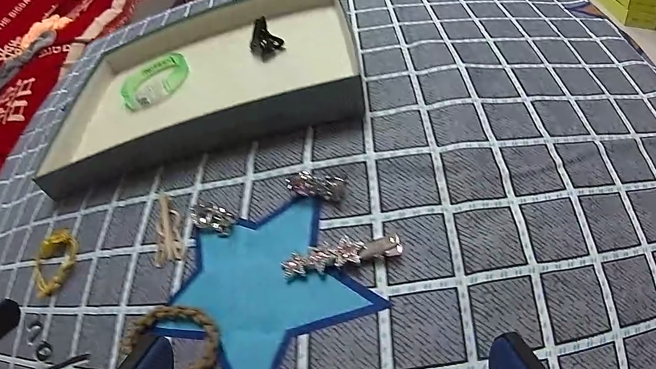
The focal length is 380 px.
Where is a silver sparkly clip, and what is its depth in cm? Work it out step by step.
Pixel: (304, 183)
Opposite edges: (288, 180), (345, 190)
Size in the image = √((345 - 288)² + (190 - 180)²) = 58 px
Real size ≈ 3.5 cm
Depth = focal length × real size / size in the image = 380 × 3.5 / 58 = 22.9 cm
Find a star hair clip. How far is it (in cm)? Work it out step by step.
Pixel: (345, 252)
Opposite edges: (283, 269), (399, 238)
Size in the image = √((399 - 283)² + (269 - 238)²) = 120 px
Real size ≈ 6.2 cm
Depth = focal length × real size / size in the image = 380 × 6.2 / 120 = 19.6 cm
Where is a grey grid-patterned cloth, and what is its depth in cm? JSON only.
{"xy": [559, 200], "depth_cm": 18.5}
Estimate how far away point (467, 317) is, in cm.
16.5
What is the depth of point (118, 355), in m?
0.188
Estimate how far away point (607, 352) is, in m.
0.138
